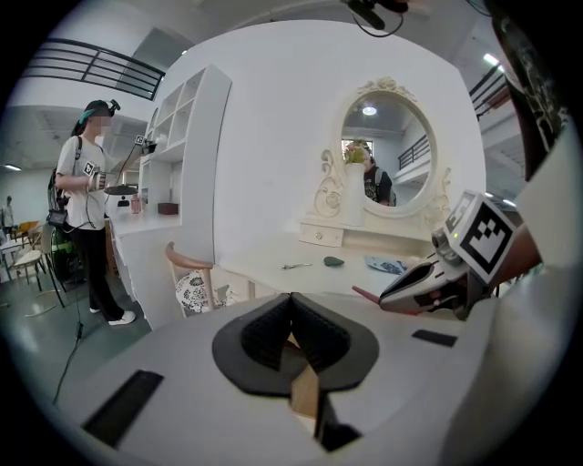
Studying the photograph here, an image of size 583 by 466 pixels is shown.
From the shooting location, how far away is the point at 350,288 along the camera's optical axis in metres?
0.25

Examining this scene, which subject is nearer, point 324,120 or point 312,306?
point 312,306

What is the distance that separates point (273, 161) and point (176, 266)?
0.80 metres

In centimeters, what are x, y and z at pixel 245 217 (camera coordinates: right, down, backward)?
(-27.1, -7.7, -80.5)

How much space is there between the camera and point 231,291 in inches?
13.60

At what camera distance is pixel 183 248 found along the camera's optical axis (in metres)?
0.71

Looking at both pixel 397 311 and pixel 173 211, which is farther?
pixel 173 211

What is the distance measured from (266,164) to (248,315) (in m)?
0.76

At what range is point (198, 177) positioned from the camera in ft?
2.40

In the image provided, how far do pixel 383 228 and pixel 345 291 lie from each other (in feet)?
1.45

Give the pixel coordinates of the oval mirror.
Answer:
(379, 145)

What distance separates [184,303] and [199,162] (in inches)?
31.49

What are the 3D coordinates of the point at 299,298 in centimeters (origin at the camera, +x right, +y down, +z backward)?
(0.6, 5.1, -9.4)

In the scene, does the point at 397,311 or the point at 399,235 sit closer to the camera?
the point at 397,311

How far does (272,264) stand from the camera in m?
0.33

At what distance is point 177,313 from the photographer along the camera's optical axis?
652 mm

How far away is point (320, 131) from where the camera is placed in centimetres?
57.1

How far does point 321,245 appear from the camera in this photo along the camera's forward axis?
0.52 meters
